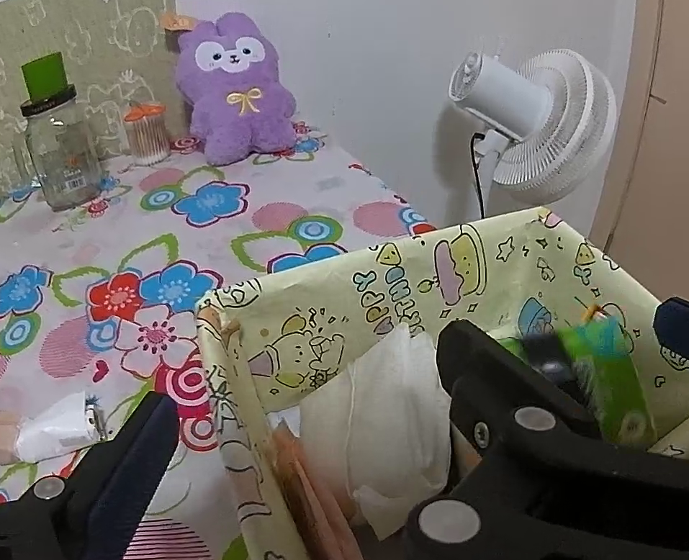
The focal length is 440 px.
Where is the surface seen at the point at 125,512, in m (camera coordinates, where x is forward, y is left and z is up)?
(0.075, 0.045, -0.049)

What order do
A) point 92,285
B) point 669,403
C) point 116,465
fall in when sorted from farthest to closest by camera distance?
1. point 92,285
2. point 669,403
3. point 116,465

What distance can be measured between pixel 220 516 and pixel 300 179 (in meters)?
0.365

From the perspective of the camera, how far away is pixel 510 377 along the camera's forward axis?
81 mm

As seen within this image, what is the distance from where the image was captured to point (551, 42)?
31.30 inches

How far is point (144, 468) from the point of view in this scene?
8.7 centimetres

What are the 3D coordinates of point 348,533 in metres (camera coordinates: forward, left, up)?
(0.141, -0.002, -0.091)

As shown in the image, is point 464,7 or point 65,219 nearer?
point 65,219

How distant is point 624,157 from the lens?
1.001m

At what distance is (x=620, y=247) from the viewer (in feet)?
3.633

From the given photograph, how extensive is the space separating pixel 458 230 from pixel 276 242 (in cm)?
20.6

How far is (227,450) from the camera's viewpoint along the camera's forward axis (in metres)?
0.126

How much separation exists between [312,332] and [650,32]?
1.137 meters

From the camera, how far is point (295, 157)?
1.724 ft

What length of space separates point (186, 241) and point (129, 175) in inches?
8.06

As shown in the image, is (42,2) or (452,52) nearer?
(42,2)

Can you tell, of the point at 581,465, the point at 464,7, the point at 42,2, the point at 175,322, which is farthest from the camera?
the point at 464,7

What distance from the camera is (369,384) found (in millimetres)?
164

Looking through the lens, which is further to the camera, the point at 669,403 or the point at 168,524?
the point at 168,524

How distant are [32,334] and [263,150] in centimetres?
35.2

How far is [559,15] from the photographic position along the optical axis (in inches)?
29.91

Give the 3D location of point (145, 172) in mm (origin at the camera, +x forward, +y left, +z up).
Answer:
(517, 254, 138)

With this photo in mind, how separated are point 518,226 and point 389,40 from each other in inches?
22.69
